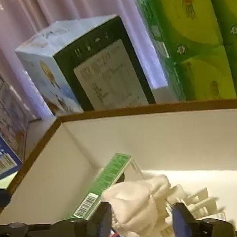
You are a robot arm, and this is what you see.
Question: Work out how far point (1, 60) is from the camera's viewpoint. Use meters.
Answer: About 1.48 meters.

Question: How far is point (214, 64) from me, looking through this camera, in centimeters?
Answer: It's about 35 centimeters away.

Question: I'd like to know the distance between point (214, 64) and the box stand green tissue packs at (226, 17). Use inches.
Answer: Somewhere around 3 inches.

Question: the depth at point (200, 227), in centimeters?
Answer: Roughly 9 centimeters from the viewpoint.

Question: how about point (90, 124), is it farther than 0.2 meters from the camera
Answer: yep

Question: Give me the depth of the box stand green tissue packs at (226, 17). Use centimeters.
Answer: 32 centimeters, roughly.

